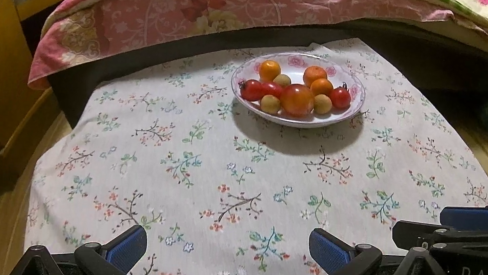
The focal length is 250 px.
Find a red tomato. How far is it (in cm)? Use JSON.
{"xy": [251, 91], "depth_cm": 29.4}
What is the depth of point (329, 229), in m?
0.214
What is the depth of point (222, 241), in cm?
21.3
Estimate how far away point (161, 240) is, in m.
0.218
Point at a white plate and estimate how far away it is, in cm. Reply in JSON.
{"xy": [293, 63], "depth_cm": 37.2}
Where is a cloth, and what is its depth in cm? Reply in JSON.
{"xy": [227, 190], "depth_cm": 25.1}
